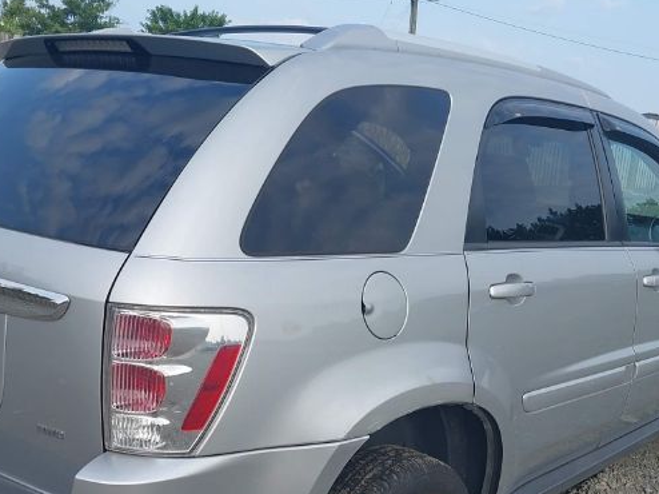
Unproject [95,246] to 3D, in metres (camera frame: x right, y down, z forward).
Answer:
(-0.54, 0.00, 2.06)

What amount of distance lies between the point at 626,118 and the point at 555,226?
3.30 feet

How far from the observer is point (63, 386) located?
2009mm

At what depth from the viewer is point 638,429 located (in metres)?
3.92

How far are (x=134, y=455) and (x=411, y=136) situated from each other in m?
1.29

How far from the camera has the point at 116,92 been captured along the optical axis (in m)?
2.44

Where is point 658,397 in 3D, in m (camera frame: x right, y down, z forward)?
(1.47, 0.67, 3.95)

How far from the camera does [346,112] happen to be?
8.24 feet

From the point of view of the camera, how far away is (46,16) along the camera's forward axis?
1281 inches

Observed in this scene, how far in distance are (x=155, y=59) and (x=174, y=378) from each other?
984mm

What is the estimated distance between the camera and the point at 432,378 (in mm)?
2446

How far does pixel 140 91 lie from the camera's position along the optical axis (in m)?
2.42

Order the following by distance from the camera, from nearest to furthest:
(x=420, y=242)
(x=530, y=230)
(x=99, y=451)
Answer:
(x=99, y=451), (x=420, y=242), (x=530, y=230)

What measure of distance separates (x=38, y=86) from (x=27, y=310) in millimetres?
872

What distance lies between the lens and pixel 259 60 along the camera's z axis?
2392 millimetres

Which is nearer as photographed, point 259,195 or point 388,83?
point 259,195

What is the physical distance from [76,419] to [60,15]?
32.9 metres

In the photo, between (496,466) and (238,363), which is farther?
(496,466)

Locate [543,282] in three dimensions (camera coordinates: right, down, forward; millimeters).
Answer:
(715, 120, 2984)

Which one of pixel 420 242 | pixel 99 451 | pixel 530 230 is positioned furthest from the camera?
pixel 530 230

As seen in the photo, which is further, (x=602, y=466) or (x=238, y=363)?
(x=602, y=466)

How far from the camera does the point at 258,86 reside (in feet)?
7.68

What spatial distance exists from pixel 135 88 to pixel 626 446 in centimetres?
258
